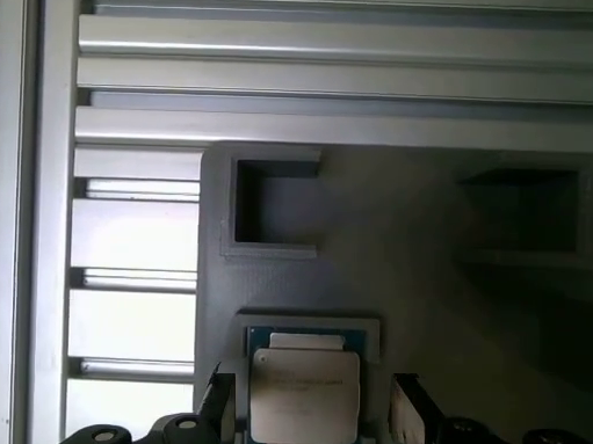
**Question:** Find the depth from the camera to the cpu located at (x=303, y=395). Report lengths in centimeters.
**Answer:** 17.5 centimeters.

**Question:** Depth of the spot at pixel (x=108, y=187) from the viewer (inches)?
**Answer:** 7.8 inches.

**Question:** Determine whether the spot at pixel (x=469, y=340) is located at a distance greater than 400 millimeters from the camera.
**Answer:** No.

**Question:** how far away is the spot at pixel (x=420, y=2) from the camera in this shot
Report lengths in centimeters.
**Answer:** 20.4 centimeters.

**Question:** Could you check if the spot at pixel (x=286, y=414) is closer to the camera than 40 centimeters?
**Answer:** Yes.

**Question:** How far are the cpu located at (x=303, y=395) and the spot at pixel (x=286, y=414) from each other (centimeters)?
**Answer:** 1.0 centimeters.

